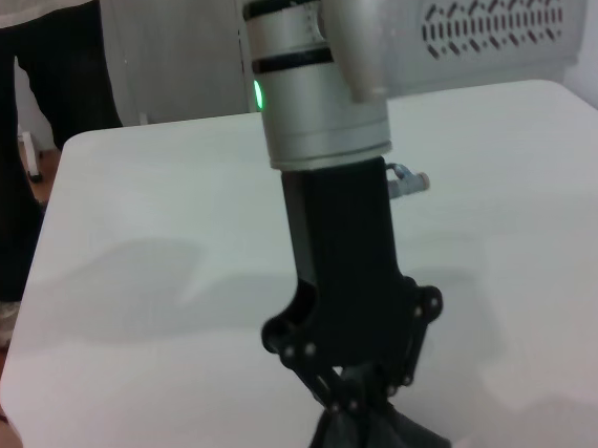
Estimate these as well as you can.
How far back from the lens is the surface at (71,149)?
685 millimeters

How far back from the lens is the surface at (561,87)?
741 millimeters

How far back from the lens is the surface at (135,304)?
479 millimeters

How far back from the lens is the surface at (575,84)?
746 millimeters

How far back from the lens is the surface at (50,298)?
490 millimeters

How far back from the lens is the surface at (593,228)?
523 millimeters

